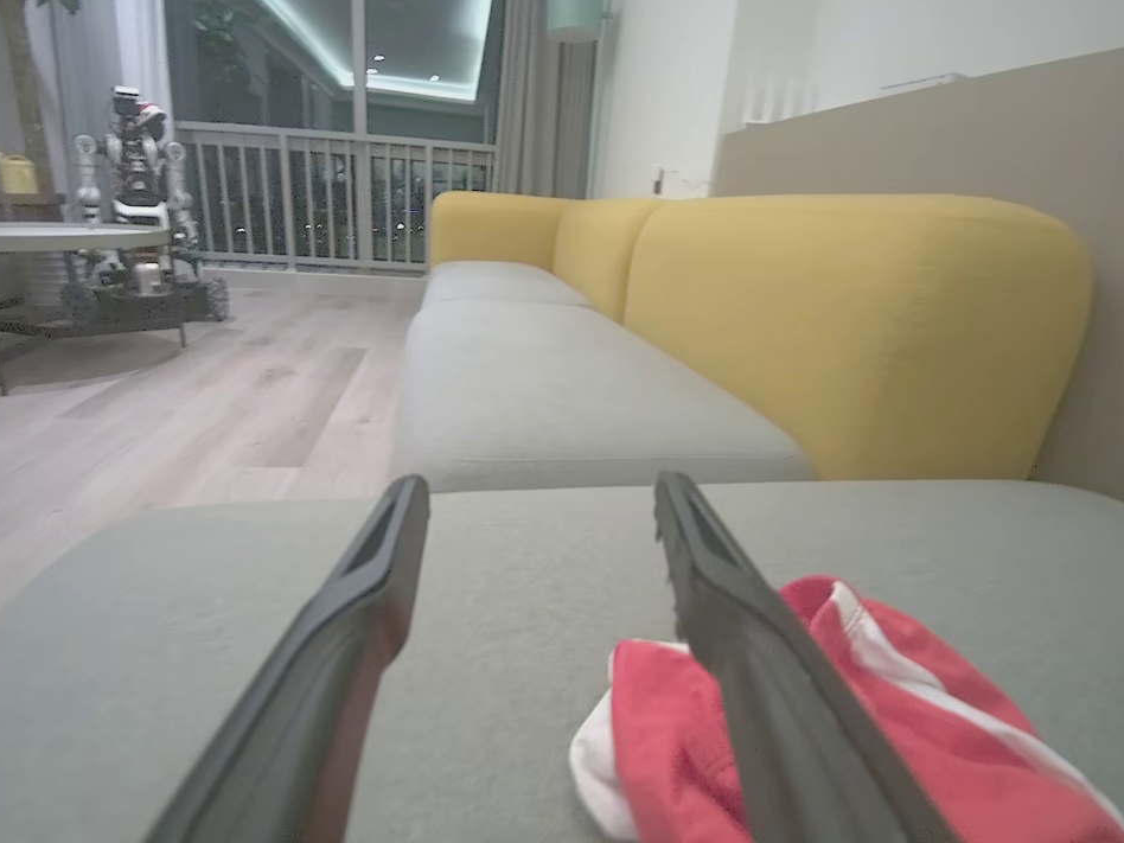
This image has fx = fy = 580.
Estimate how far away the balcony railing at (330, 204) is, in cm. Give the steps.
True span: about 84.0 cm
Opposite edges: (327, 267), (335, 133)
Span in pixels = sqrt((335 - 327)^2 + (267 - 133)^2) = 134 px
Distance = focal length * true span / span in pixels = 580 * 84.0 / 134 = 363.6 cm
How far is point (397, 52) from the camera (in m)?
3.596
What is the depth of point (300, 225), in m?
3.828
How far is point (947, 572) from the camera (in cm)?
42.5
